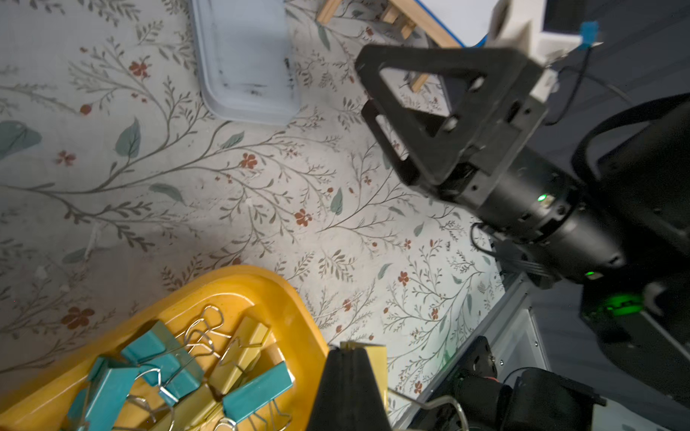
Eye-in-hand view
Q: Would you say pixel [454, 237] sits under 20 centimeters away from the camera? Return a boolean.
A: False
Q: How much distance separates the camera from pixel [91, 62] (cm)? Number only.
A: 19.1
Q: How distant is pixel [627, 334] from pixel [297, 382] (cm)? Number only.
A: 24.1
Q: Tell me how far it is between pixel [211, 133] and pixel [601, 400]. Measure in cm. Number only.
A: 44.7
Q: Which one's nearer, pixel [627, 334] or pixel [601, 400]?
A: pixel [627, 334]
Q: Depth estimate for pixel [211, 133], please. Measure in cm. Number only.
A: 23.3
